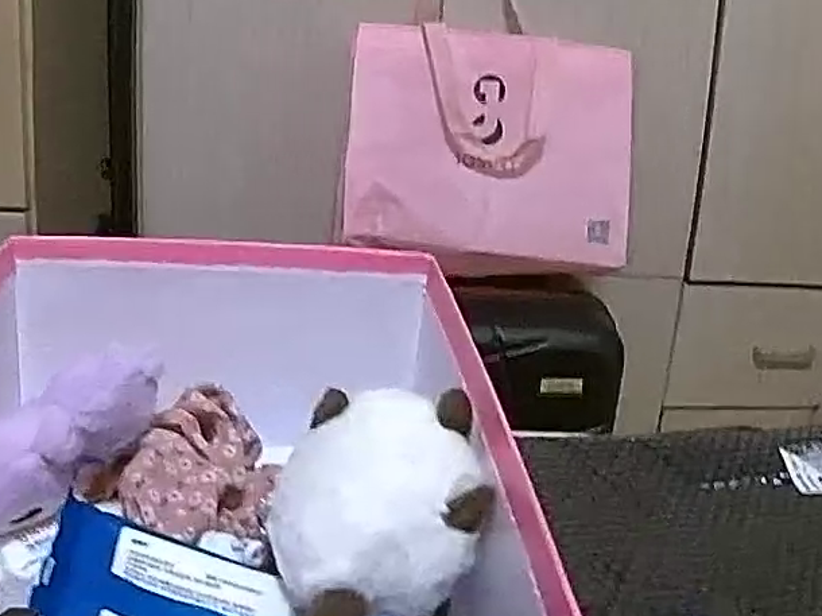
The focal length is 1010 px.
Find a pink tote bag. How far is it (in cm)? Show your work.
Location: (489, 152)
Endpoints: (351, 80), (631, 93)
Span in the image = √((631 − 351)² + (93 − 80)²) = 280 px
True span ≈ 31.4 cm
Depth = focal length × true span ÷ span in the image = 1010 × 31.4 ÷ 280 = 113.3 cm
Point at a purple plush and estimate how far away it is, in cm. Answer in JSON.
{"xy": [45, 469], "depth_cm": 33.6}
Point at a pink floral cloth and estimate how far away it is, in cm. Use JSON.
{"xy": [200, 456], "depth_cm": 38.0}
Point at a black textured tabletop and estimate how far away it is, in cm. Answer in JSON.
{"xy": [819, 577], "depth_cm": 43.9}
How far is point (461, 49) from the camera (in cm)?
107.3
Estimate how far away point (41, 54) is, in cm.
123.3
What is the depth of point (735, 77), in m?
1.165
